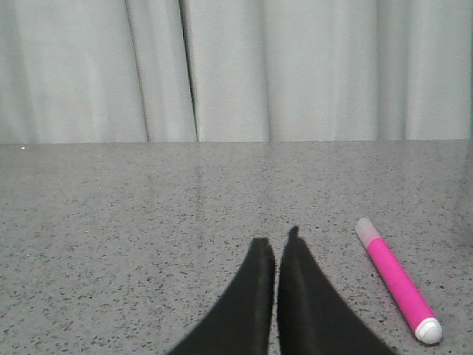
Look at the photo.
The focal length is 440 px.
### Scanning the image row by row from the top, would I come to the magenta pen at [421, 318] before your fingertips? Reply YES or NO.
NO

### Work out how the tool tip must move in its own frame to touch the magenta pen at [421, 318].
right: 8.2 cm, down: 10.7 cm, forward: 10.1 cm

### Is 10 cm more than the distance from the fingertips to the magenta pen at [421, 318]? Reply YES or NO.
NO

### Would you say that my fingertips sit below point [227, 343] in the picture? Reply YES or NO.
NO

